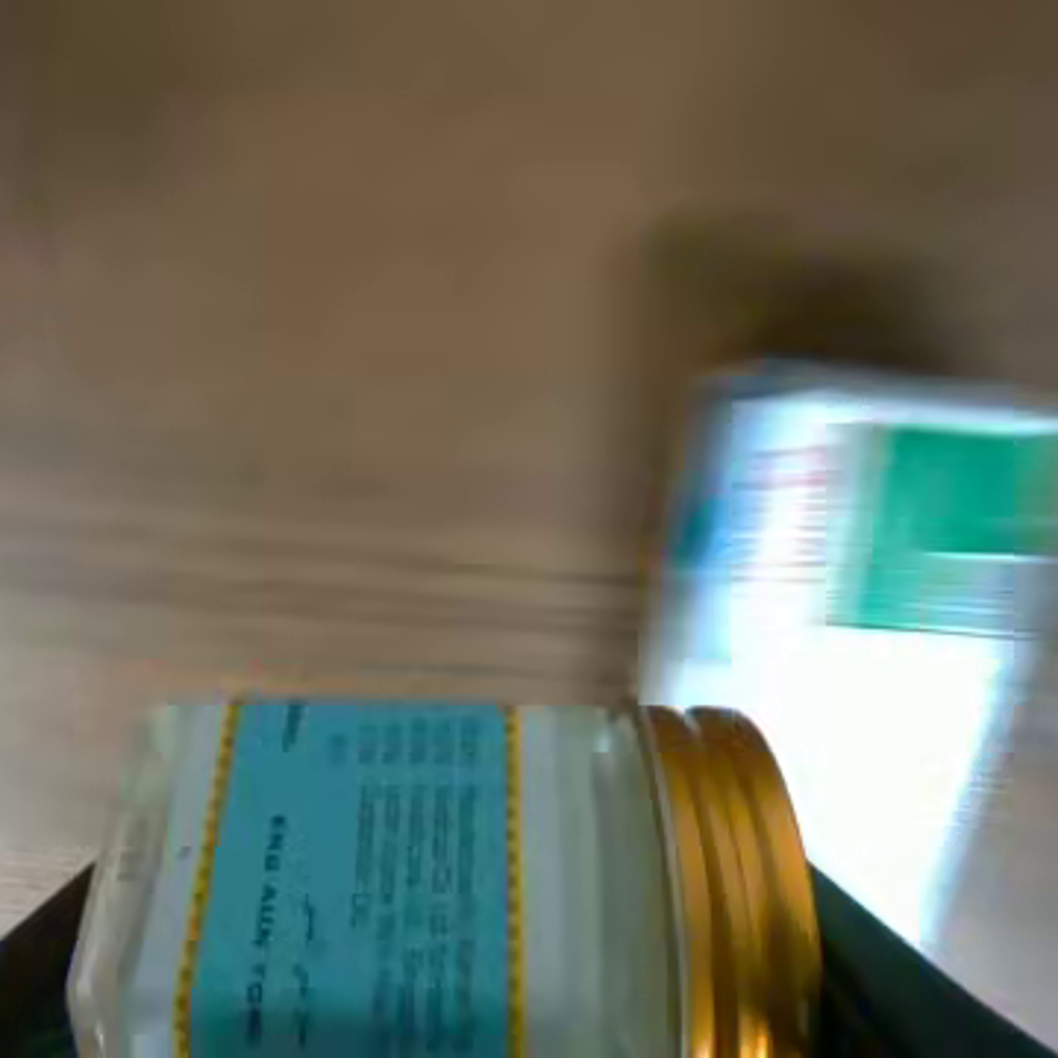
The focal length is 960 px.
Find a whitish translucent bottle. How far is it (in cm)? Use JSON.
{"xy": [480, 880], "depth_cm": 6.5}
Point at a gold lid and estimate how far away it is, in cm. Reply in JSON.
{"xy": [739, 868], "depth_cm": 6.9}
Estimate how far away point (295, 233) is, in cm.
16.3
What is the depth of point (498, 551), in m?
0.183
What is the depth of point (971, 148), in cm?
16.2
